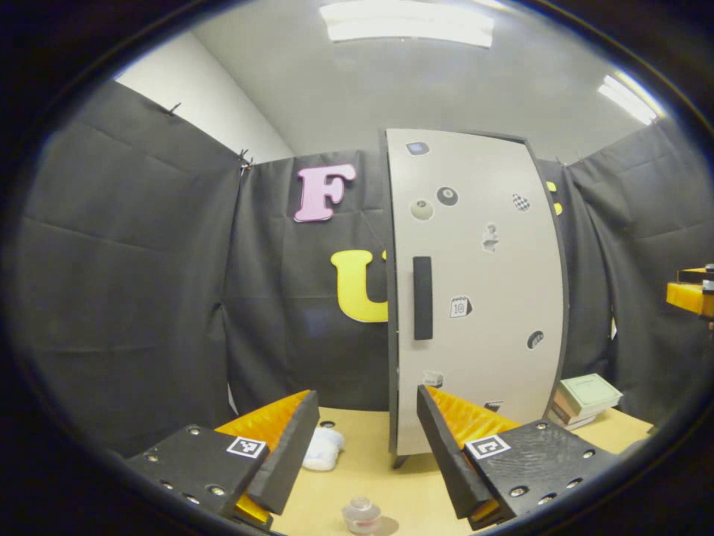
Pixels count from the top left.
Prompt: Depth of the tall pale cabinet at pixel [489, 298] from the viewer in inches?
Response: 15.0 inches.

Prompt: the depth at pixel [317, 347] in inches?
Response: 37.9 inches.

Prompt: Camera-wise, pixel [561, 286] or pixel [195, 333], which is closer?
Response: Pixel [561, 286].

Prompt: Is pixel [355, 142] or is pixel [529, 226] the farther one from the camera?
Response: Pixel [355, 142].

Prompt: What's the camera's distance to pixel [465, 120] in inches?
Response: 74.2 inches.

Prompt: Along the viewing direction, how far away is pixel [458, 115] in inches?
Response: 72.7 inches.

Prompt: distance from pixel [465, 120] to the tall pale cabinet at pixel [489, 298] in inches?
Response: 101.0 inches.

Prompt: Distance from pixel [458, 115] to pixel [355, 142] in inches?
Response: 51.5 inches.

